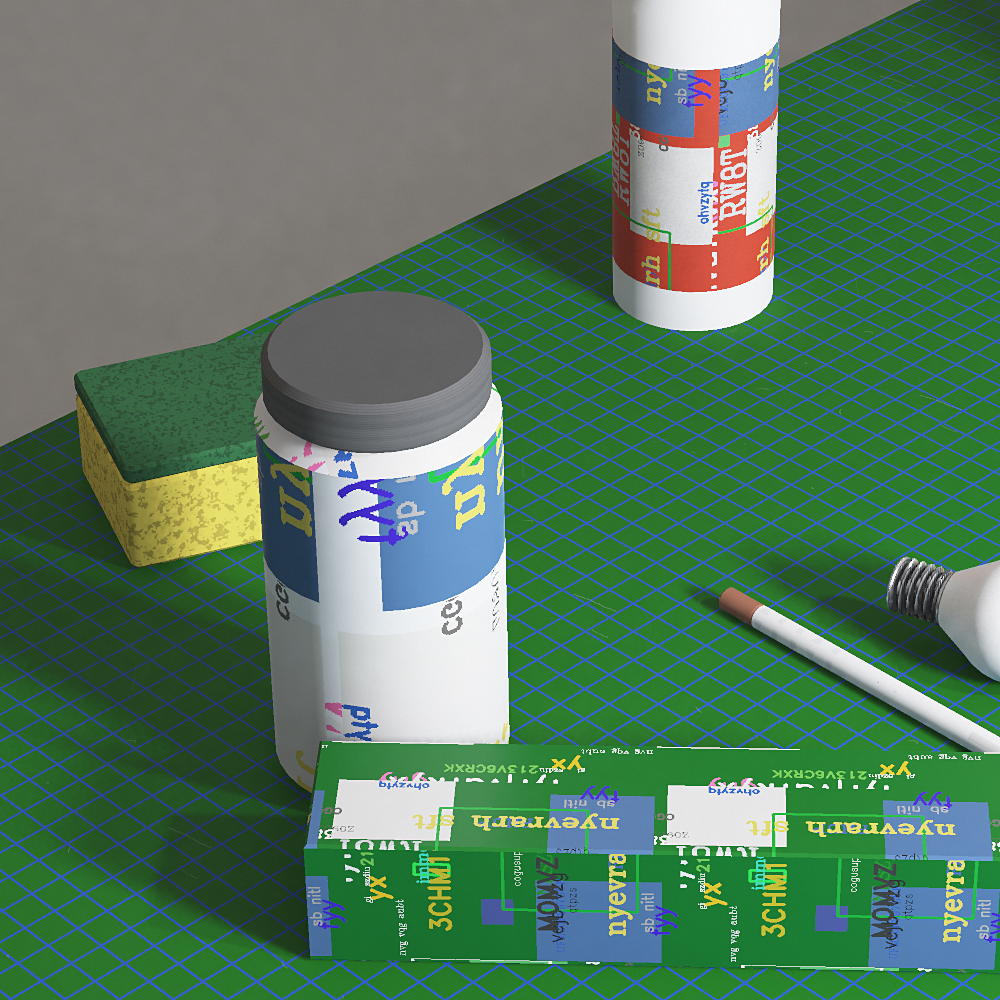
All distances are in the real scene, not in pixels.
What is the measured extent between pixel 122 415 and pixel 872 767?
27.9cm

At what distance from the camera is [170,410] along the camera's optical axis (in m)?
1.139

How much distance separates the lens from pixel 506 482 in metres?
1.170

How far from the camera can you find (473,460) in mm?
976

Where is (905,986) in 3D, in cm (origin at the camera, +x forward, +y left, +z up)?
(97.1, -10.5, -12.6)

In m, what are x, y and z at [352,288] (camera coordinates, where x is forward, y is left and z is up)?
(1.271, 0.050, 0.072)

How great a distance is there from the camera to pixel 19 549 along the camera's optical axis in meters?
1.145

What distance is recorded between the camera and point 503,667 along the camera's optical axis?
3.378 feet

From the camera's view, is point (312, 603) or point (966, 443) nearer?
point (312, 603)

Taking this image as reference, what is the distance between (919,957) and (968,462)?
0.801ft

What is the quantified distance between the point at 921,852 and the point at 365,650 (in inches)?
6.19

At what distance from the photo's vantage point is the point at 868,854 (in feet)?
3.133

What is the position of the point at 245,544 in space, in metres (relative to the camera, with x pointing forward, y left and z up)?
(1.144, 0.078, -0.014)

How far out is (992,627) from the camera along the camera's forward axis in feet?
3.470

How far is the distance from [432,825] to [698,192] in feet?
1.043

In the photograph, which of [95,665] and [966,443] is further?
[966,443]

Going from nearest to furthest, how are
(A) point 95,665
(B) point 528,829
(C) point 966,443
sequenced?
(B) point 528,829
(A) point 95,665
(C) point 966,443

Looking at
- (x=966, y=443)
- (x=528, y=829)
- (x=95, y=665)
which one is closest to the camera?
(x=528, y=829)

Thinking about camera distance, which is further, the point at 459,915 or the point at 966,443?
the point at 966,443

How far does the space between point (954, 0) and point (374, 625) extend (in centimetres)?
54.6

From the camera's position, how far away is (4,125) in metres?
2.968

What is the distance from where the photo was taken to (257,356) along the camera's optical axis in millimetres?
1164

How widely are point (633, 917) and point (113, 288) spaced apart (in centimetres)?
183.2
